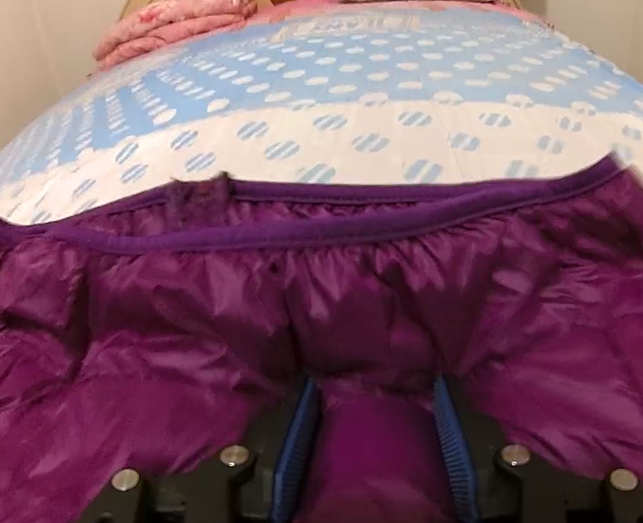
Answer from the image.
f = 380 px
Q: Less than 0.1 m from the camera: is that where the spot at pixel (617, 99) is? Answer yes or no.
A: No.
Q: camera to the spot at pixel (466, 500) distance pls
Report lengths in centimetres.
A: 6.1 cm.
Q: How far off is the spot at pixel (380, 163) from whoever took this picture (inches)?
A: 9.2 in.
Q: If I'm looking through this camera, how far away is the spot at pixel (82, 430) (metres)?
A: 0.107 m.
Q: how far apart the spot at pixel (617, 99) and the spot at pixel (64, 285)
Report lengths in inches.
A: 20.6 in.
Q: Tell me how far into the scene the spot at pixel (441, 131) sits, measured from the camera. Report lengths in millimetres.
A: 259 mm.
